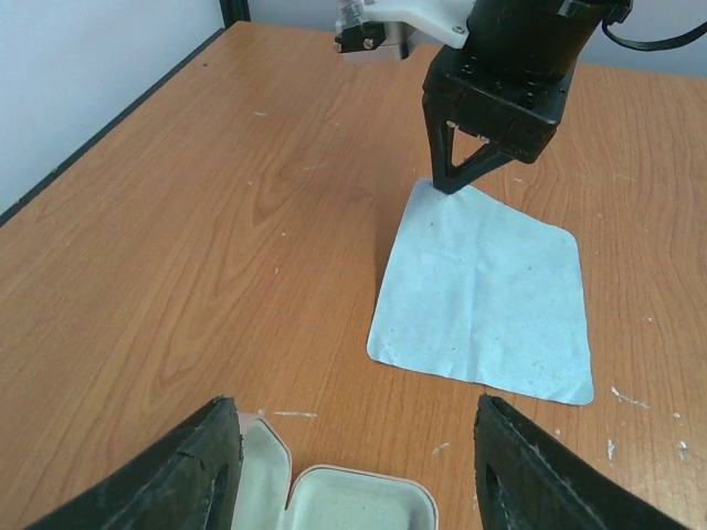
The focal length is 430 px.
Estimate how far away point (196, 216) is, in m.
0.342
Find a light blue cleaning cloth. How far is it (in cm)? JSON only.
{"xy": [482, 295], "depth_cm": 29.2}
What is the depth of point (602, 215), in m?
0.340
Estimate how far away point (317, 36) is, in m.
0.553
